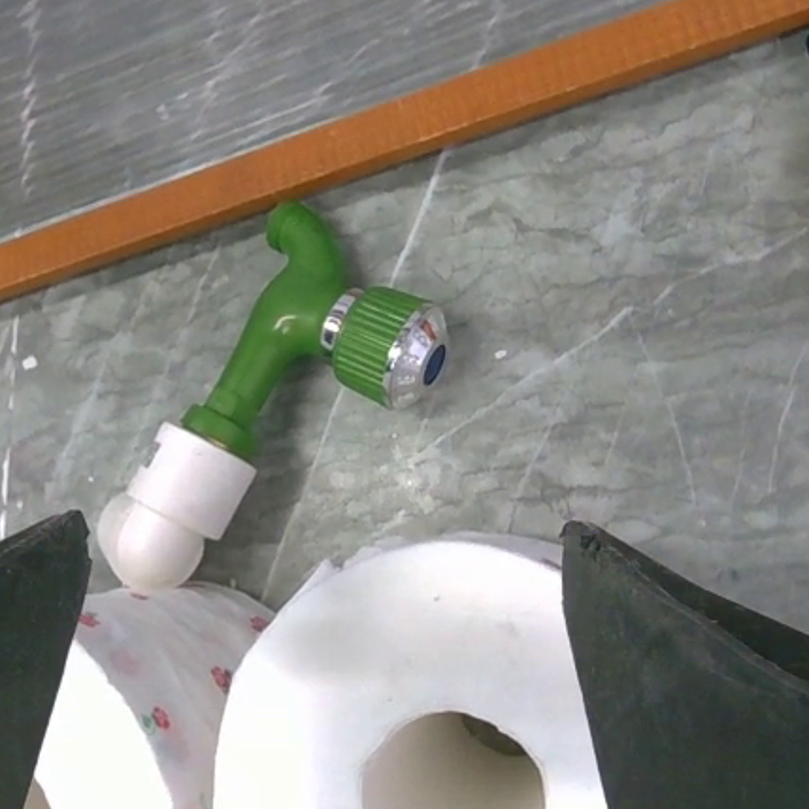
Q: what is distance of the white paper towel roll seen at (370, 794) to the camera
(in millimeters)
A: 178 mm.
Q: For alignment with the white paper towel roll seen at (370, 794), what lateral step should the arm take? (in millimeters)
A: Right: 11 mm.
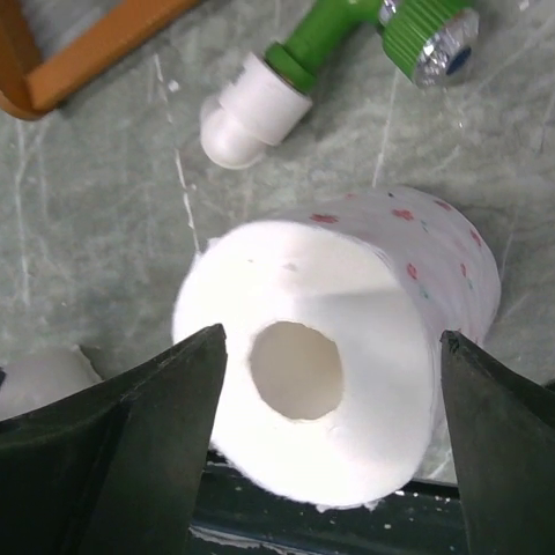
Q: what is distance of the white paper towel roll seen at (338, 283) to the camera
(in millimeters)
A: 163 mm.
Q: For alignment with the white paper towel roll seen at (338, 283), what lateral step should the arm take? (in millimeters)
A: Right: 2 mm.
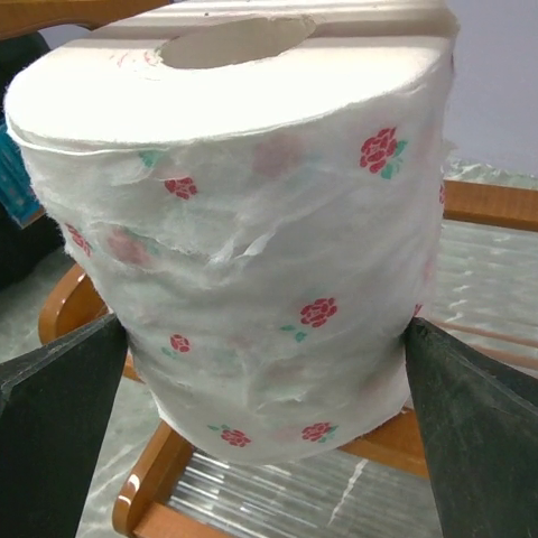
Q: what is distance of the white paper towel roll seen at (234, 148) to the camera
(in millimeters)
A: 82 mm.
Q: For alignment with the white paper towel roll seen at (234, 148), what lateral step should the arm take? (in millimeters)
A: Left: 2 mm.
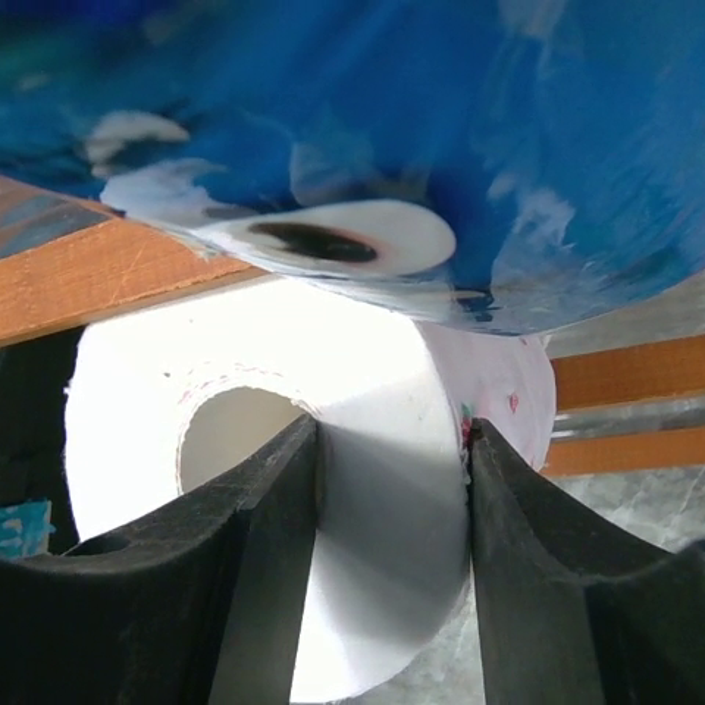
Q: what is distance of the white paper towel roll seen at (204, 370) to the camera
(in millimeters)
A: 142 mm.
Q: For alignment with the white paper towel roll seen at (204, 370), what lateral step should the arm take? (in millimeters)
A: Left: 42 mm.
